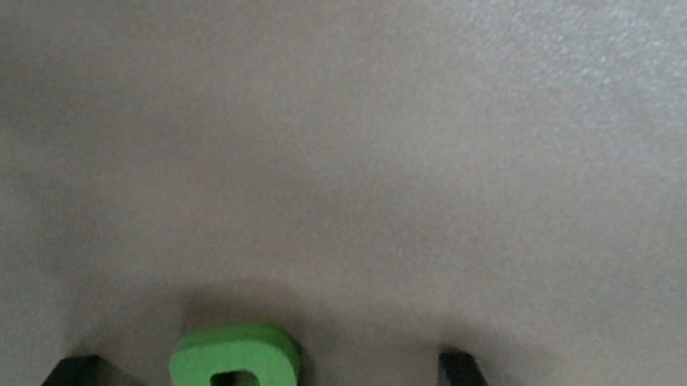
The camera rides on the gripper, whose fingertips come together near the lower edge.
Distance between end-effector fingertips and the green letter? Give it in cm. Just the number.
2.3

